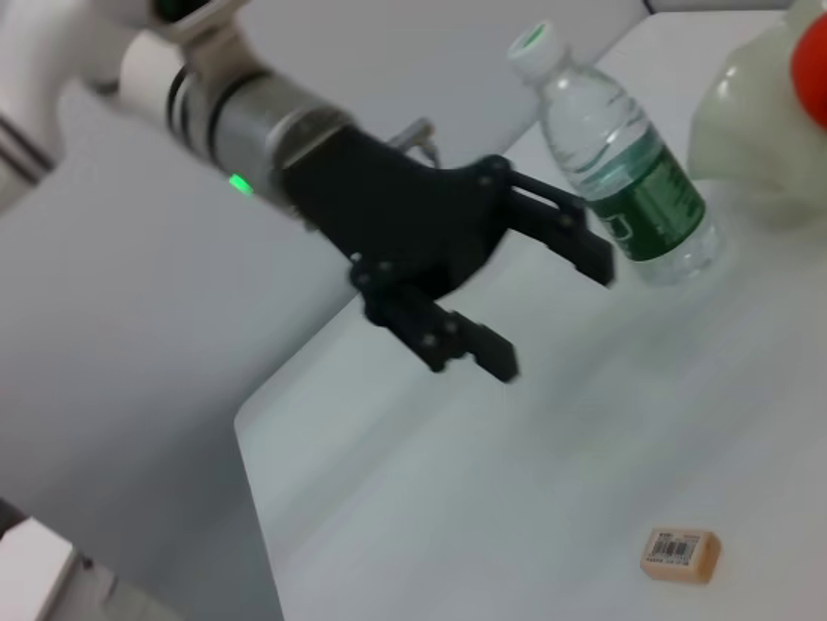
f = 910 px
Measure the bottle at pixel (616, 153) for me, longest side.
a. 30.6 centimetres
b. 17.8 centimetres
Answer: b
